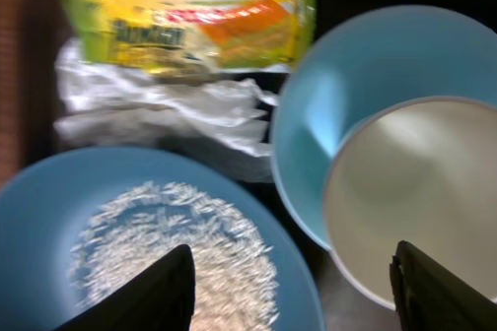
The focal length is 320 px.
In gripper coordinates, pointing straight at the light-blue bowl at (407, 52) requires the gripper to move up.
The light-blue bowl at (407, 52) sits 4.5 inches from the gripper's fingertips.
